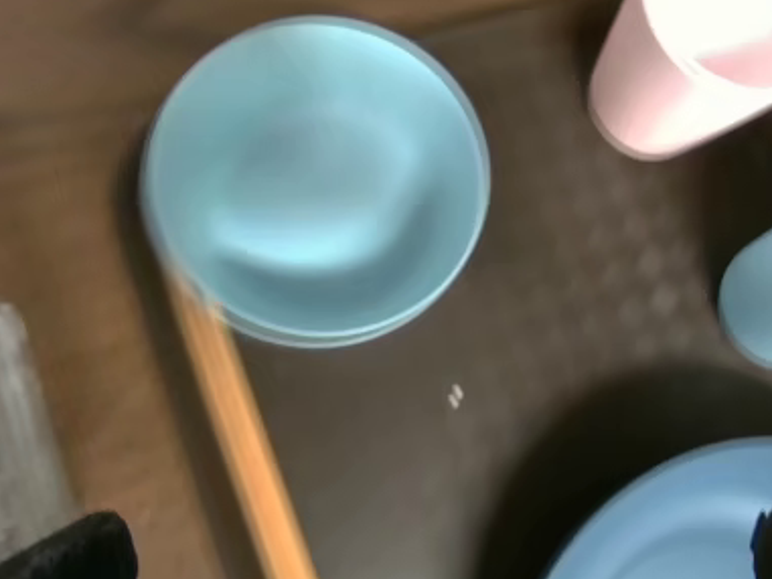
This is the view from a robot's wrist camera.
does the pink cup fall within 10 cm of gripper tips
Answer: Nope.
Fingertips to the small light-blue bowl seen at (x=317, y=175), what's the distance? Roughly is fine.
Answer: 21 cm.
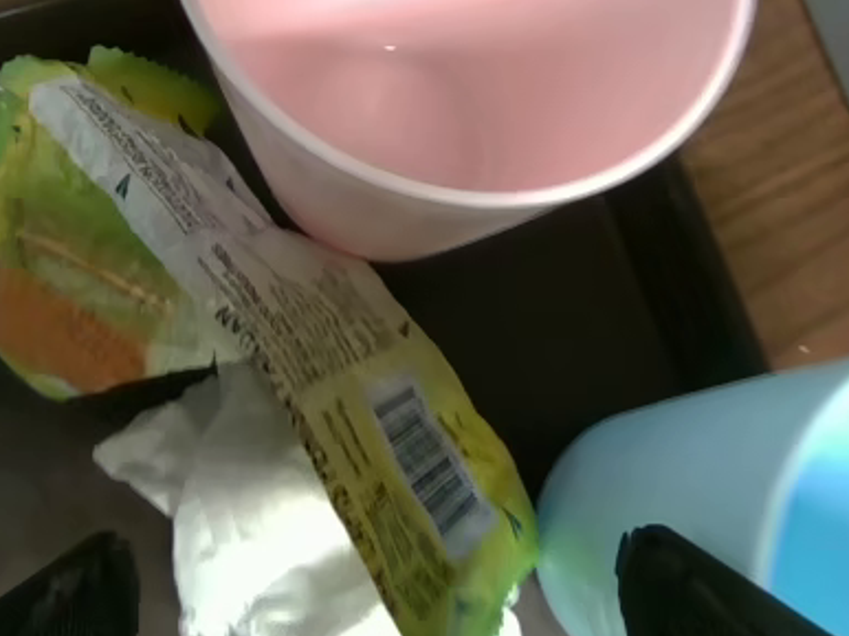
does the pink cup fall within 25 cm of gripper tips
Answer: Yep.
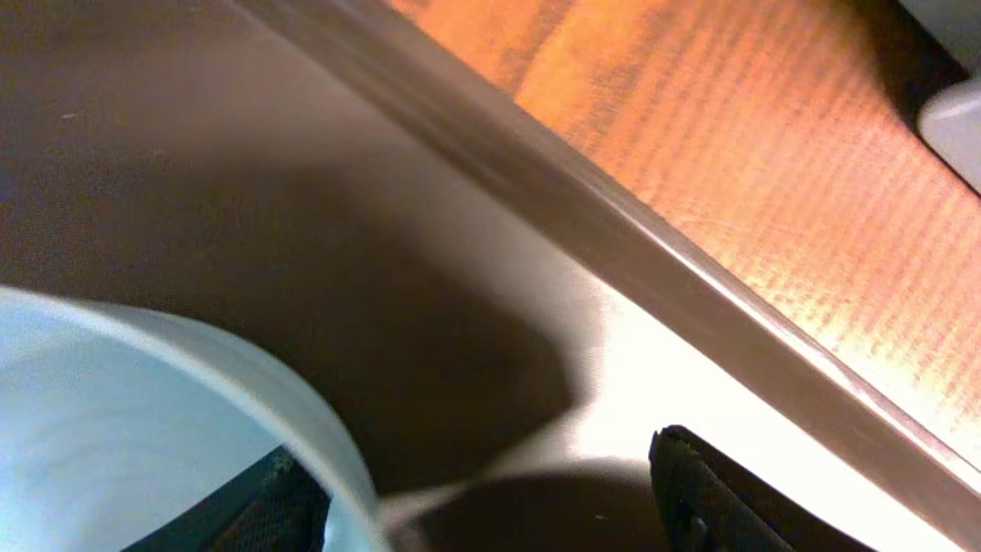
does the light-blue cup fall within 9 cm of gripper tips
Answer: Yep.
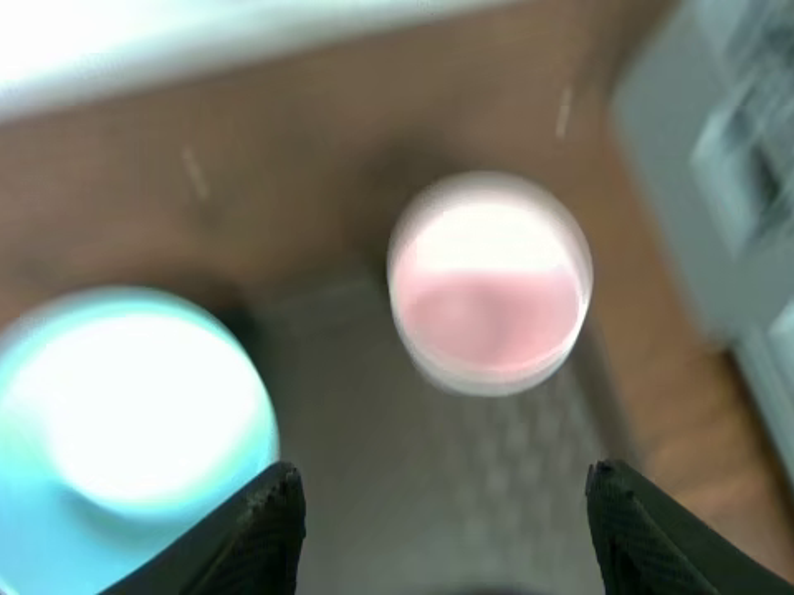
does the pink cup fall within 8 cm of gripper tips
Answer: Nope.
